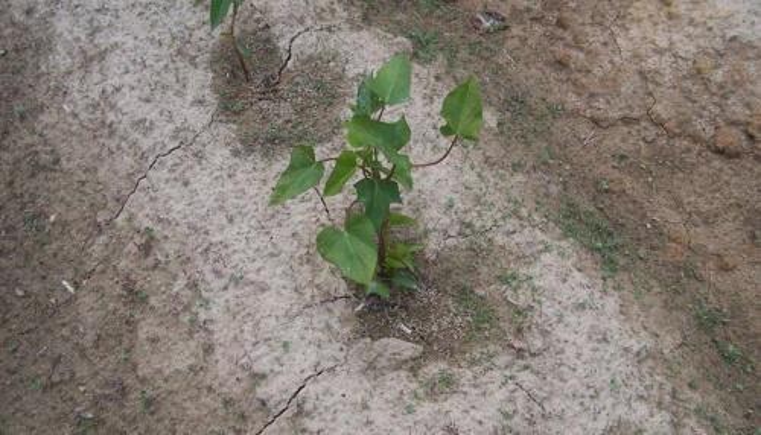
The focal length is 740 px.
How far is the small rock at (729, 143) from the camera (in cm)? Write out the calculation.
Endpoints: (711, 141), (743, 141)
Actual size: about 11.5 cm
Size in the image = 743 - 711 = 32 px
Distance = focal length * actual size / size in the image = 740 * 11.5 / 32 = 265.9 cm
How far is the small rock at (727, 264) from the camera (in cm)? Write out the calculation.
Endpoints: (717, 263), (738, 263)
Actual size: about 6.9 cm
Size in the image = 738 - 717 = 21 px
Distance = focal length * actual size / size in the image = 740 * 6.9 / 21 = 243.1 cm
